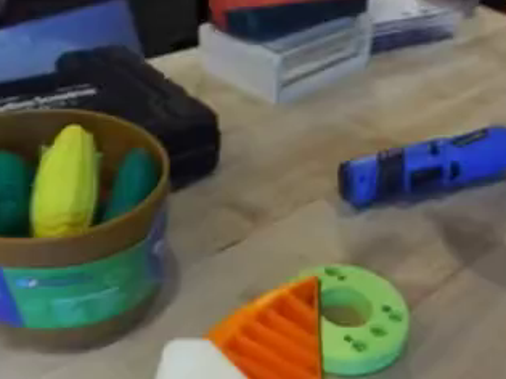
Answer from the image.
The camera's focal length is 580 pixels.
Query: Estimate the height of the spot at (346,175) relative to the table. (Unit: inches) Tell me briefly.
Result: Its height is 1.1 in.
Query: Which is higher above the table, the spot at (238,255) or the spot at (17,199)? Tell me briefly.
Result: It's the spot at (17,199).
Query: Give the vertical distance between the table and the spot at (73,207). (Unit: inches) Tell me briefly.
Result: Its height is 3.3 in.
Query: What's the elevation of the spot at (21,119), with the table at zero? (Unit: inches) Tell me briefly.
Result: Its height is 3.7 in.
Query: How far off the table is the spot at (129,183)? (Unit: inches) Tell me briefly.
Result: Its height is 3.5 in.
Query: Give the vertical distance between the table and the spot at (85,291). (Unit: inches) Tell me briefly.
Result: It's 2.2 in up.
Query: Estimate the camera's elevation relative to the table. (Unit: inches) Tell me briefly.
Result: The camera is at 11.4 in.
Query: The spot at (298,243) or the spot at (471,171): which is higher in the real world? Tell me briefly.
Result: The spot at (471,171) is higher.
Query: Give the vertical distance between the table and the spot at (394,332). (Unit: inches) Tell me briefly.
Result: It's 0.8 in up.
